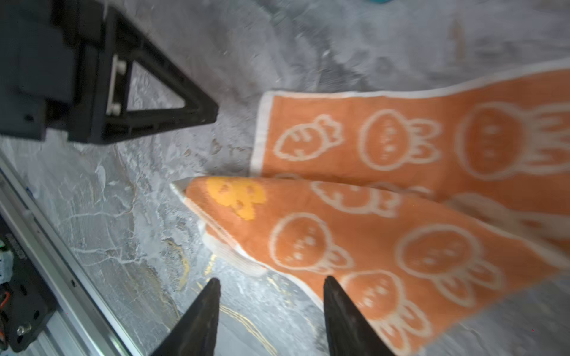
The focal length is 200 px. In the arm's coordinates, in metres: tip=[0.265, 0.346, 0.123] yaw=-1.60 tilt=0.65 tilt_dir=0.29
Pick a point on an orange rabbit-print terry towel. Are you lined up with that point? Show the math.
Orange rabbit-print terry towel: at (450, 172)
Going straight down, the gripper lands at: (289, 254)
Gap right in the picture ~ 0.133 m
Gap up in the picture ~ 0.062 m
Picture right, in the arm's axes = (cos(yaw), sin(yaw)) = (cos(-1.60), sin(-1.60)) = (-0.029, -1.000)
Picture up, in the arm's axes = (-sin(yaw), cos(yaw)) = (1.000, -0.029)
Move = gap right * picture right + gap up * picture up = 0.133 * (-0.029, -1.000) + 0.062 * (1.000, -0.029) = (0.058, -0.135) m
Goal = tip + move = (0.265, 0.346) + (0.058, -0.135) = (0.323, 0.211) m
Length of the move = sqrt(0.058**2 + (-0.135)**2) = 0.147 m
Lined up (within 0.02 m)? 0.147 >= 0.02, so no
